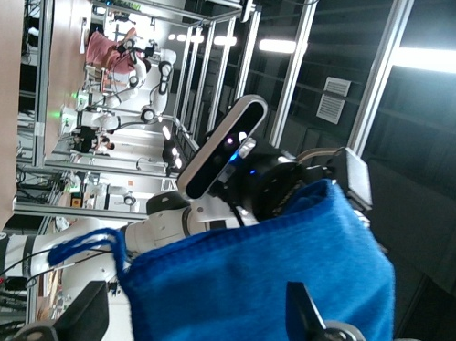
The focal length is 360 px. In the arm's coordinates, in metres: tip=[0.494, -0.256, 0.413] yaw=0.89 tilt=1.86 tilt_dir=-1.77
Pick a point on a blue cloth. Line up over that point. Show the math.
Blue cloth: at (205, 293)
Going straight down, the gripper lands at: (197, 307)
Offset right in the picture ≈ -0.003 m
Offset up in the picture ≈ -0.006 m (as if seen from straight overhead; perspective puts the point's pixel above the landing spot)
Picture right, in the arm's axes = (cos(yaw), sin(yaw)) = (cos(0.89), sin(0.89)) = (0.629, 0.777)
Picture up, in the arm's axes = (-sin(yaw), cos(yaw)) = (-0.777, 0.629)
Move = offset right · picture right + offset up · picture up = -0.003 · (0.629, 0.777) + (-0.006) · (-0.777, 0.629) = (0.003, -0.006) m
New position = tip + move = (0.494, -0.256) + (0.003, -0.006) = (0.497, -0.262) m
Distance to move = √(0.003² + (-0.006)²) = 0.007 m
Already lined up (within 0.02 m)? 0.007 < 0.02, so yes
